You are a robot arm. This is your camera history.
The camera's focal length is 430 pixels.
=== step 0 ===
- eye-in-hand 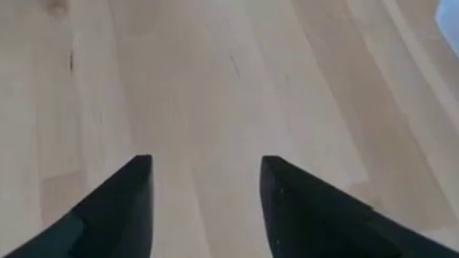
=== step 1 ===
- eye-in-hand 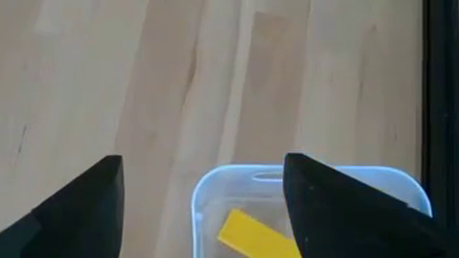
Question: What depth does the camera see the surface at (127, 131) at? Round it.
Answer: I'd say 34 cm.

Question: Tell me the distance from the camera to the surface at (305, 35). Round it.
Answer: It's 38 cm away.

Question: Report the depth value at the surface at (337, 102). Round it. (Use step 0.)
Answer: Its depth is about 40 cm.

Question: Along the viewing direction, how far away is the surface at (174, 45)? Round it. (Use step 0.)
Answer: 44 cm.

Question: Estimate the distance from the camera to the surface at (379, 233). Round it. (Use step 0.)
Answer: It's about 7 cm away.

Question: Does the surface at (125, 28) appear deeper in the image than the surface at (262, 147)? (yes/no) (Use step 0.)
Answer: Yes.

